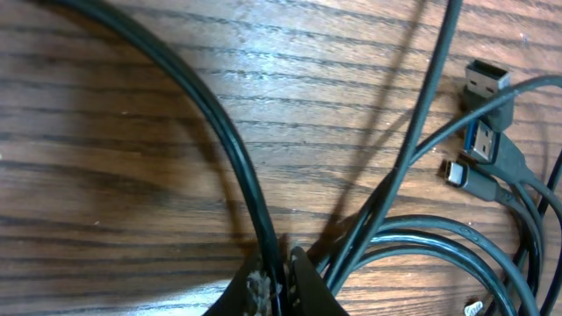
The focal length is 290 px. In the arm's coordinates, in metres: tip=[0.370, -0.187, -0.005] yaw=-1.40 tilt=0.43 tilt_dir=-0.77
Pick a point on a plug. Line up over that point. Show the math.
Plug: at (488, 79)
Where the gripper would land: (278, 259)
Offset right in the image ≈ 0.073 m
Offset up in the image ≈ 0.060 m
Image right, in the arm's axes = (cos(yaw), sin(yaw)) = (cos(-1.40), sin(-1.40)) = (0.170, -0.985)
Image up, in the arm's axes = (-sin(yaw), cos(yaw)) = (0.985, 0.170)
Move = offset right * image right + offset up * image up = 0.073 * (0.170, -0.985) + 0.060 * (0.985, 0.170) = (0.072, -0.062) m
Goal = tip + move = (0.370, -0.187) + (0.072, -0.062) = (0.442, -0.249) m
Distance to move = sqrt(0.072^2 + (-0.062)^2) = 0.095 m
Lined up before the move (within 0.02 m)? 0.095 >= 0.02, so no
